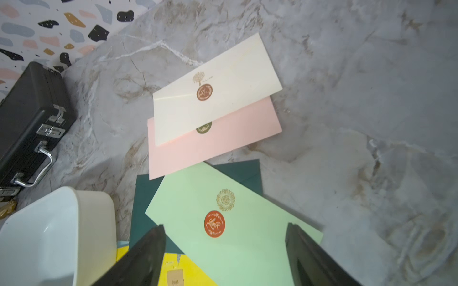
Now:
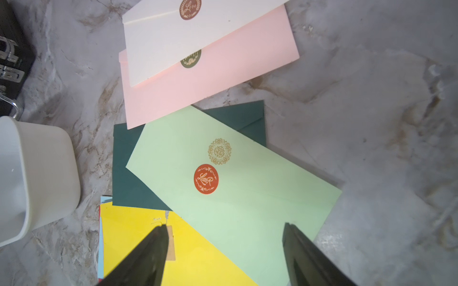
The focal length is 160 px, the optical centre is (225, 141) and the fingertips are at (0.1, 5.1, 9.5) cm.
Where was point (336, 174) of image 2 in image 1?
[318, 219]
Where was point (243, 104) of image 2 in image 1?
[243, 161]
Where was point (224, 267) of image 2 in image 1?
out of view
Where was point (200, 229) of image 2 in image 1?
[208, 271]
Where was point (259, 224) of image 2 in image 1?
[260, 265]
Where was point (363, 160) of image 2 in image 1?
[336, 208]
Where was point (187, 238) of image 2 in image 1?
[197, 281]
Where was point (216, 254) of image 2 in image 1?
out of view
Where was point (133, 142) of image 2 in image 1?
[153, 191]
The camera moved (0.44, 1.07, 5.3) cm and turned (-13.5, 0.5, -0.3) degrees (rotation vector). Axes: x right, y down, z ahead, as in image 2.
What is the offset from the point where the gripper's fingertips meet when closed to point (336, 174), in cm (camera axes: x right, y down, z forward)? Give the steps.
Same point in image 1: (318, 219)
Lens distortion: small
Corrected for the turn = (318, 219) rotated by (13.5, -0.5, 0.3) degrees = (309, 177)
Disparity in x = 309 − 336 = -27 px
Pixels from centre = 309 − 225 = 84 px
Depth = (focal length × move right − pixels from centre × move ahead) ÷ disparity = (160 × 0.44 − 84 × 5.3) ÷ (-27) = (70.4 − 445.2) ÷ (-27) = -374.8 ÷ (-27) = 13.9 cm
Right of the camera ≈ 9.6 cm
Down from the camera ≈ 2.6 cm
From the fingertips = (right, down, depth) − fingertips = (9.6, 2.6, 13.9) − (0.1, 5.1, 9.5) = (9.5, -2.5, 4.4) cm
Would the fingertips close on that exact spot? no
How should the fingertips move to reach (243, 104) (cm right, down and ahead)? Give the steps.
Same point in image 1: (243, 161)
Lens distortion: small, but non-square pixels can throw off triangulation
Depth ≈ 16.8 cm
Right of the camera ≈ 1.9 cm
Down from the camera ≈ -3.7 cm
From the fingertips = (right, down, depth) − fingertips = (1.9, -3.7, 16.8) − (0.1, 5.1, 9.5) = (1.8, -8.8, 7.3) cm
Would the fingertips close on that exact spot? no
